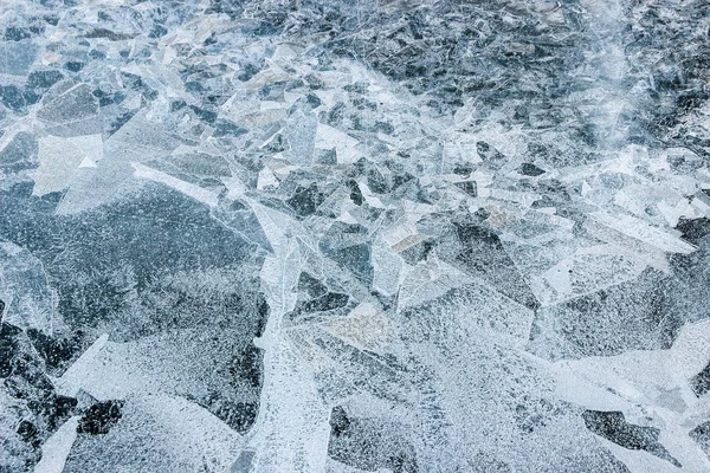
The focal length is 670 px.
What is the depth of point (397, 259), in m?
1.84
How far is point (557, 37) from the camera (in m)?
2.53
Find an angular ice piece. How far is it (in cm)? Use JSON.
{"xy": [117, 164], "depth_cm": 210.4}
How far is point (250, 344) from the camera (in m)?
1.69
